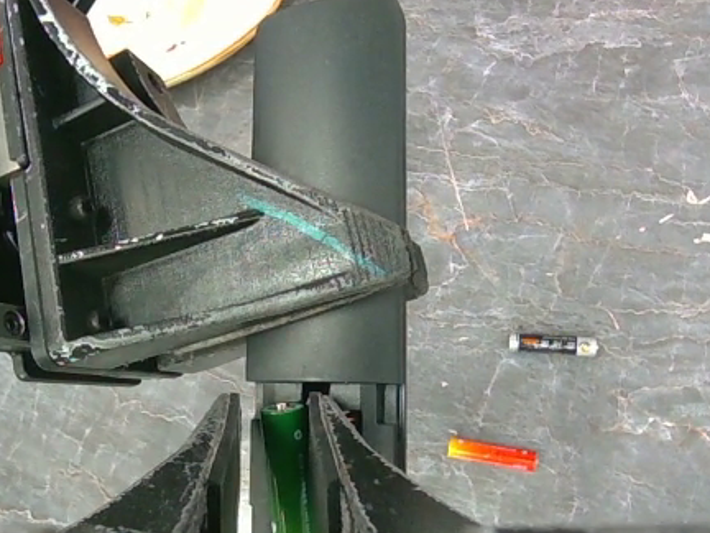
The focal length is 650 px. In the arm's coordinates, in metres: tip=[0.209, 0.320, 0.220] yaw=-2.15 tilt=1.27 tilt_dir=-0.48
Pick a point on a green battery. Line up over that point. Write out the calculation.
Green battery: at (283, 421)
Where the gripper would land: (273, 410)
Offset right in the picture ≈ 0.004 m
Offset up in the picture ≈ -0.004 m
Picture right, in the arm's axes = (cos(yaw), sin(yaw)) = (cos(-2.15), sin(-2.15)) = (-0.547, -0.837)
Picture up, in the arm's axes = (-sin(yaw), cos(yaw)) = (0.837, -0.547)
Move = offset right * picture right + offset up * picture up = 0.004 * (-0.547, -0.837) + (-0.004) * (0.837, -0.547) = (-0.006, -0.001) m
Goal = tip + move = (0.209, 0.320) + (-0.006, -0.001) = (0.203, 0.319) m
Length of the move = sqrt((-0.006)^2 + (-0.001)^2) = 0.006 m
Already lined up (within 0.02 m)? 0.006 < 0.02, so yes
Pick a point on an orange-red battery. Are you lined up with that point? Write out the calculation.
Orange-red battery: at (462, 449)
Where the gripper would land: (273, 410)
Offset right in the picture ≈ 0.037 m
Offset up in the picture ≈ 0.023 m (measured parallel to the ground, though from here the point appears below the landing spot)
Picture right, in the arm's axes = (cos(yaw), sin(yaw)) = (cos(-2.15), sin(-2.15)) = (-0.547, -0.837)
Picture up, in the arm's axes = (-sin(yaw), cos(yaw)) = (0.837, -0.547)
Move = offset right * picture right + offset up * picture up = 0.037 * (-0.547, -0.837) + 0.023 * (0.837, -0.547) = (-0.001, -0.044) m
Goal = tip + move = (0.209, 0.320) + (-0.001, -0.044) = (0.208, 0.276) m
Length of the move = sqrt((-0.001)^2 + (-0.044)^2) = 0.044 m
Lined up (within 0.02 m)? 0.044 >= 0.02, so no
